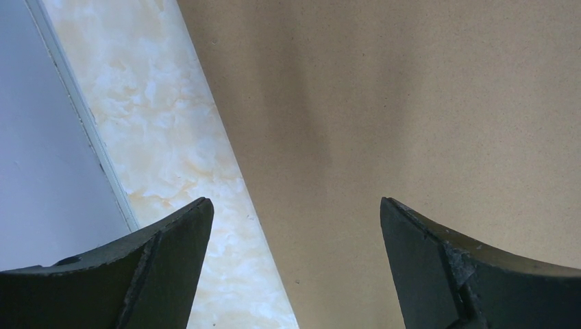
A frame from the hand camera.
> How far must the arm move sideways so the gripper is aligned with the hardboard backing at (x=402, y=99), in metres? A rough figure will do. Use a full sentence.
The side offset from the fingertips to the hardboard backing at (x=402, y=99) works out to 0.07m right.
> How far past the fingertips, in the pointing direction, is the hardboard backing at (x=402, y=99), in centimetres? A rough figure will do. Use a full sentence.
The approach depth from the fingertips to the hardboard backing at (x=402, y=99) is about 7cm.
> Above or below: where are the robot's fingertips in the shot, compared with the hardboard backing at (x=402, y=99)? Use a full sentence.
The robot's fingertips appear below the hardboard backing at (x=402, y=99) in the shot.
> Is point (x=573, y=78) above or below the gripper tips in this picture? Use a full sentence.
Point (x=573, y=78) appears above the gripper tips in the picture.
